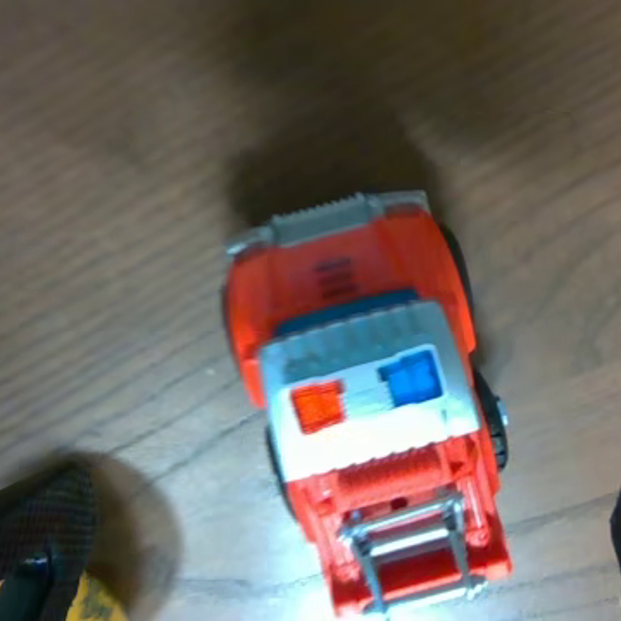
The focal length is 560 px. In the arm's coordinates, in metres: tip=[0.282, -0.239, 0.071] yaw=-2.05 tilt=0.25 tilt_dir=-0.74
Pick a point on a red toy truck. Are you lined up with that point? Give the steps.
Red toy truck: pixel (347, 313)
Going straight down, the gripper lands at: (339, 474)
Offset right in the picture ≈ 0.002 m
Offset up in the picture ≈ 0.029 m
Picture right, in the arm's axes = (cos(yaw), sin(yaw)) = (cos(-2.05), sin(-2.05)) = (-0.461, -0.887)
Picture up, in the arm's axes = (-sin(yaw), cos(yaw)) = (0.887, -0.461)
Move = offset right × picture right + offset up × picture up = 0.002 × (-0.461, -0.887) + 0.029 × (0.887, -0.461) = (0.025, -0.015) m
New position = tip + move = (0.282, -0.239) + (0.025, -0.015) = (0.307, -0.254) m
Distance to move = √(0.025² + (-0.015)²) = 0.029 m
Lined up (within 0.02 m)? 0.029 ≥ 0.02, so no
